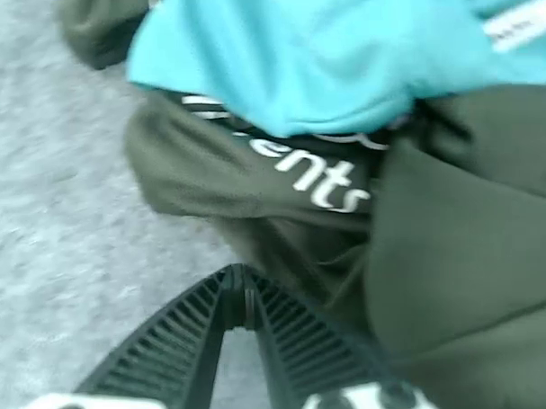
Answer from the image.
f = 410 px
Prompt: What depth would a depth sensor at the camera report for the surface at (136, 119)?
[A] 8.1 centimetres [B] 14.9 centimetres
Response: B

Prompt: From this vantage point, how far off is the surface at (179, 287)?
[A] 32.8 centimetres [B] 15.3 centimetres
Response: B

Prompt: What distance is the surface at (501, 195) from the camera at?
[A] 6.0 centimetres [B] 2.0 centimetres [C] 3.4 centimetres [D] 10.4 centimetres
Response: D

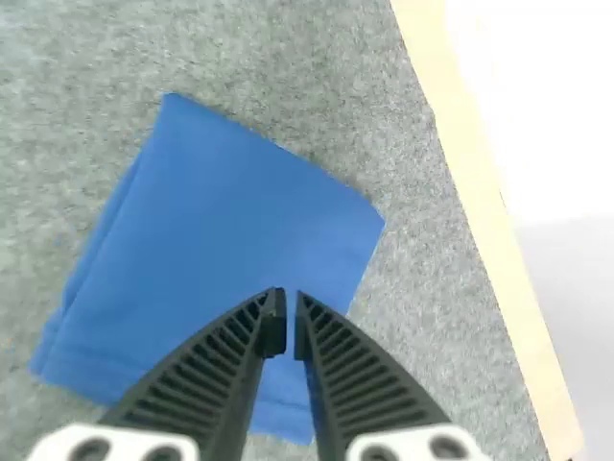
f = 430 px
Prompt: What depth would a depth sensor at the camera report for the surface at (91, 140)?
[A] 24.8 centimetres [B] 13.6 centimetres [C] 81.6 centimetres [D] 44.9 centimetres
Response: A

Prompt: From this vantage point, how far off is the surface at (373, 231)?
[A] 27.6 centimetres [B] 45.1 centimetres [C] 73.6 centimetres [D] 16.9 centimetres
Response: A

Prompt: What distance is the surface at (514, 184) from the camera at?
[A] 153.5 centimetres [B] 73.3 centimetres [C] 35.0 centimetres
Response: C

